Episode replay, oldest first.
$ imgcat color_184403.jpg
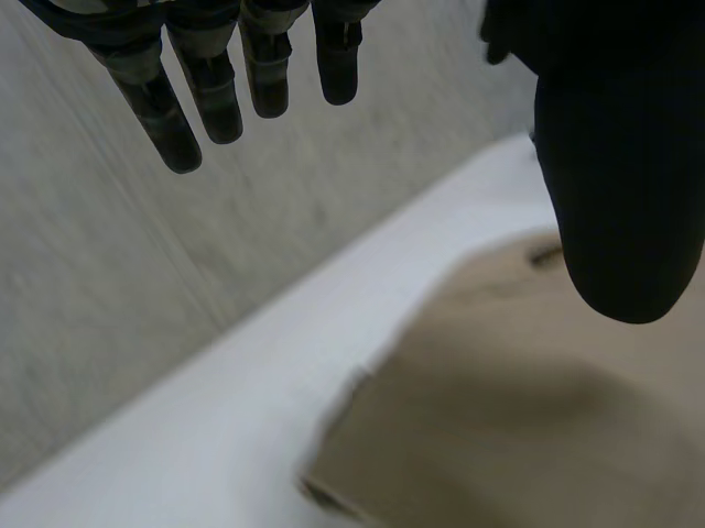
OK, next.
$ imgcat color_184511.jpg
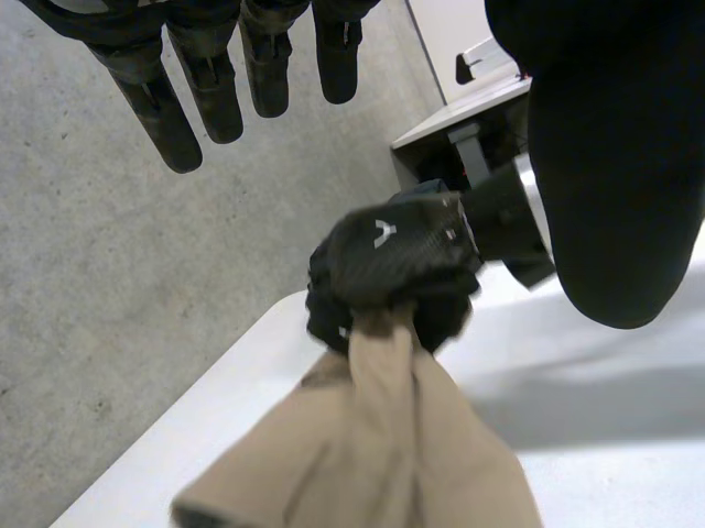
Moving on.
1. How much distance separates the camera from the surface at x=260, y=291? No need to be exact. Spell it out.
ninety-four centimetres
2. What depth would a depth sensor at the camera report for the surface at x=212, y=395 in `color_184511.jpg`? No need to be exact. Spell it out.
sixty-six centimetres
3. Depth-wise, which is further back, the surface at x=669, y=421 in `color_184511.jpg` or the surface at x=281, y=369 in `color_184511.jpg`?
the surface at x=281, y=369 in `color_184511.jpg`
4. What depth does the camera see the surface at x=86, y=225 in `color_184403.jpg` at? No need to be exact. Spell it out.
fifty-one centimetres
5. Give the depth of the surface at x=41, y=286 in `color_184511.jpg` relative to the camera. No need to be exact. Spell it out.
fifty-nine centimetres
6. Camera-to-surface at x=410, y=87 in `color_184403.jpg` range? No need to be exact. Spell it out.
seventy-seven centimetres
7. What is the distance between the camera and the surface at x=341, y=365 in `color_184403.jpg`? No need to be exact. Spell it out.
thirty-six centimetres
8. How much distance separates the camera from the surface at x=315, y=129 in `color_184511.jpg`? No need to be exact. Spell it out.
one hundred twenty-nine centimetres
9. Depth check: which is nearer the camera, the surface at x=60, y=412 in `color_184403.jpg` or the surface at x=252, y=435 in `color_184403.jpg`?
the surface at x=252, y=435 in `color_184403.jpg`
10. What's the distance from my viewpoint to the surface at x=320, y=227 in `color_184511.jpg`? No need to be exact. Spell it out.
one hundred nineteen centimetres
